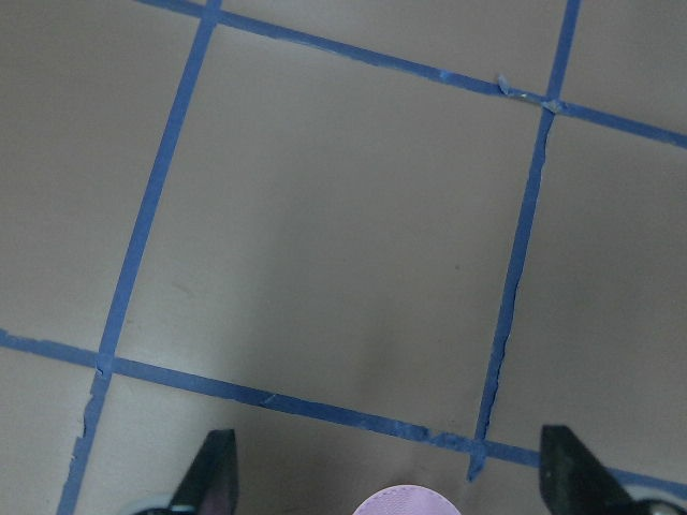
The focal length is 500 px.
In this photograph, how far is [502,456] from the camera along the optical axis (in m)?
0.32

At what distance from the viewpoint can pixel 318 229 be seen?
1.083ft

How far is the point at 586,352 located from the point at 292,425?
199 mm

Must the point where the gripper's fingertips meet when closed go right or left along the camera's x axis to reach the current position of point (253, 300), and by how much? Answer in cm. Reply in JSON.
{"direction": "left", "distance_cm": 7.2}

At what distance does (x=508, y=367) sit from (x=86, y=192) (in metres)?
0.30

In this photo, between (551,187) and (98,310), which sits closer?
(98,310)

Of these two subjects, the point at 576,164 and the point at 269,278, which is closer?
the point at 269,278

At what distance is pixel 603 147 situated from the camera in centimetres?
35.0

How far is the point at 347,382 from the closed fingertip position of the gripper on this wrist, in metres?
0.16

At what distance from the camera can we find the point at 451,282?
33.1 cm

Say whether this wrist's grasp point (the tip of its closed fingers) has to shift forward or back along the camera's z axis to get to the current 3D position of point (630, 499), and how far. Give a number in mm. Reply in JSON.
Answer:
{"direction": "back", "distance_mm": 48}

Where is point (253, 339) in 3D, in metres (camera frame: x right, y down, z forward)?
(-0.059, 0.051, 0.319)

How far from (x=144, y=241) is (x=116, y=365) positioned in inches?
3.13

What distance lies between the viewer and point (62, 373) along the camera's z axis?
0.31 meters

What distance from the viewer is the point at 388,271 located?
32.9 cm

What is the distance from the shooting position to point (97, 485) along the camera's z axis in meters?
0.30

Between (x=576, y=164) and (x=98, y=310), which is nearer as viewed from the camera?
(x=98, y=310)

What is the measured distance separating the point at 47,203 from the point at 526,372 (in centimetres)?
33.1

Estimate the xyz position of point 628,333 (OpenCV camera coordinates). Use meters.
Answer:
(0.190, 0.050, 0.334)

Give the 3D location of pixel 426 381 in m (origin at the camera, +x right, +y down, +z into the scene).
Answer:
(0.052, 0.079, 0.322)

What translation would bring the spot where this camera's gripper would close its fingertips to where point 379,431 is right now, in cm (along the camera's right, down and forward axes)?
(0.9, 5.2, 15.6)

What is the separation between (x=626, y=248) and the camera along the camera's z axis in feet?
1.12

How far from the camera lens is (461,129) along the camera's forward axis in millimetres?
345

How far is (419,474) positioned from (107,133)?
0.985 ft

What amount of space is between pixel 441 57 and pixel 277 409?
264 mm
